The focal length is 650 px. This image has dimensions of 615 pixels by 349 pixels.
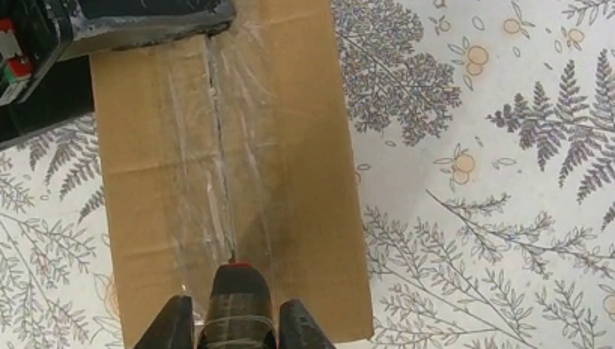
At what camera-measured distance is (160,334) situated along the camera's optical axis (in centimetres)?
11.7

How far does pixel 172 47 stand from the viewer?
25.5cm

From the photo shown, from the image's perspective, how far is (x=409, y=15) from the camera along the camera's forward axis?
37.9 cm

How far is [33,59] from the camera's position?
0.208 metres

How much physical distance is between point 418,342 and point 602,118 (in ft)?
0.506

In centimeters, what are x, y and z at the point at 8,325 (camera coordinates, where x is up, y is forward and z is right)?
(-8.8, 35.7, -17.5)

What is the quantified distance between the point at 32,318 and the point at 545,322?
0.284 metres

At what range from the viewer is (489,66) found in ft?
1.223

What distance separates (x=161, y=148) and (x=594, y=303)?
0.243 metres

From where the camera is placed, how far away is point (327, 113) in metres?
0.252

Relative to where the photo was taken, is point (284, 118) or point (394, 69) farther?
point (394, 69)

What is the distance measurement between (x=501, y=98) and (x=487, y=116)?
12 millimetres

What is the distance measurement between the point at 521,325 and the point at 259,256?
0.582 feet

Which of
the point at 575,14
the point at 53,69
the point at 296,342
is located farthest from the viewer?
the point at 575,14

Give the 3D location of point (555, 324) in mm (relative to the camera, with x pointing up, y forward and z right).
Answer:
(-79, 349, 129)

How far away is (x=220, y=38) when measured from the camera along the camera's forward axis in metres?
0.256

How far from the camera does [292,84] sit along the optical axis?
0.831 feet

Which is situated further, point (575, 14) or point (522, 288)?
point (575, 14)

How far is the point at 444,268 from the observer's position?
1.168 feet

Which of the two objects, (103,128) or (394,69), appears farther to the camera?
(394,69)

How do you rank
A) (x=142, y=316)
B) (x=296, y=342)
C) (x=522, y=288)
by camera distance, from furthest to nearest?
1. (x=522, y=288)
2. (x=142, y=316)
3. (x=296, y=342)

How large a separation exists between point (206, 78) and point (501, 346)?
213 mm

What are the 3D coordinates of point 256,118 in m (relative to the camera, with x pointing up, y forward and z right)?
(0.021, 0.250, -0.020)
